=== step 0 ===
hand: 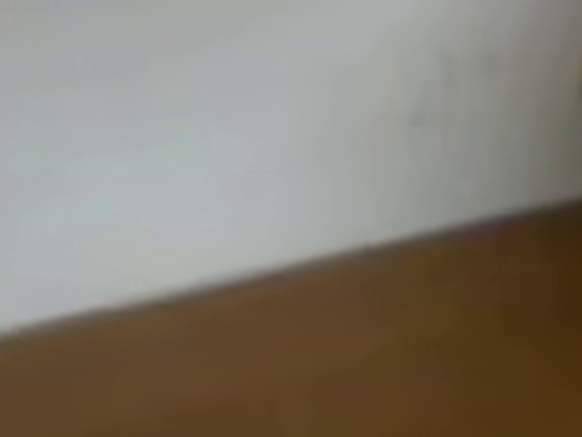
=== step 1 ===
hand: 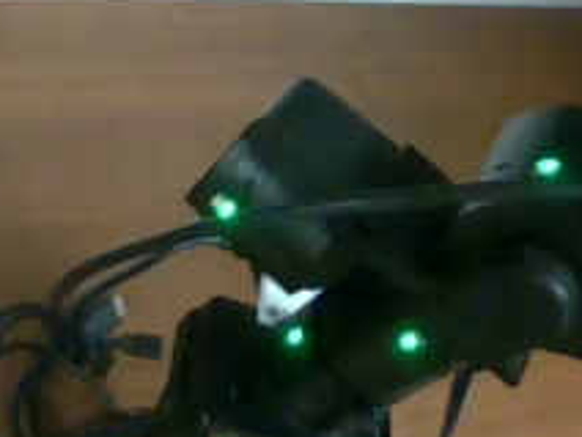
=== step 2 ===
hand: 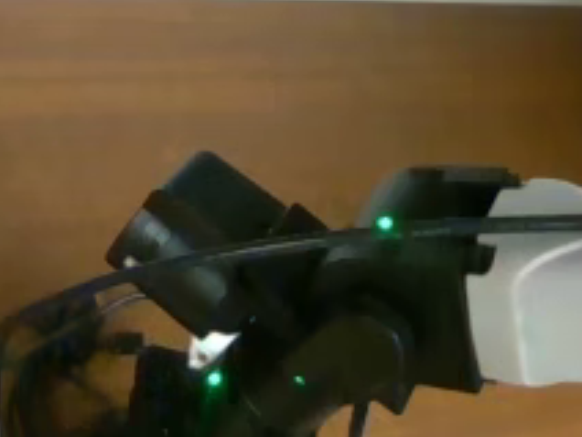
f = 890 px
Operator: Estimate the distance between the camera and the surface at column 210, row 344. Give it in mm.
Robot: Approximately 445 mm.
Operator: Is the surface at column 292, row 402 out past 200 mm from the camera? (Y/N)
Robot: Y.
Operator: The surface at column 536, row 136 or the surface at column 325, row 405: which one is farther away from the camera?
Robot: The surface at column 536, row 136.
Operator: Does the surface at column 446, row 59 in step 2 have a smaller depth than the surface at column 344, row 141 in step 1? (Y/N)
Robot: N.
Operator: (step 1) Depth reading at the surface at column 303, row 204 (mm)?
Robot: Approximately 327 mm.
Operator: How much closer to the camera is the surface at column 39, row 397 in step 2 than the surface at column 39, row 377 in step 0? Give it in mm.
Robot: 172 mm.
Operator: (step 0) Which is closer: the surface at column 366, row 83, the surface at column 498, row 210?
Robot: The surface at column 366, row 83.
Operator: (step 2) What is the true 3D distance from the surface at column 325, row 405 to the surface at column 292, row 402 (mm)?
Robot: Approximately 15 mm.
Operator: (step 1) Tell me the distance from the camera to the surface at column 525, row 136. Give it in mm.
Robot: Approximately 320 mm.
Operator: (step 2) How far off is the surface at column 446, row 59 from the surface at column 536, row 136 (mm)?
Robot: Approximately 123 mm.
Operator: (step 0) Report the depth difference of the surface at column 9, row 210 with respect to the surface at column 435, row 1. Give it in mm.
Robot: Approximately -135 mm.
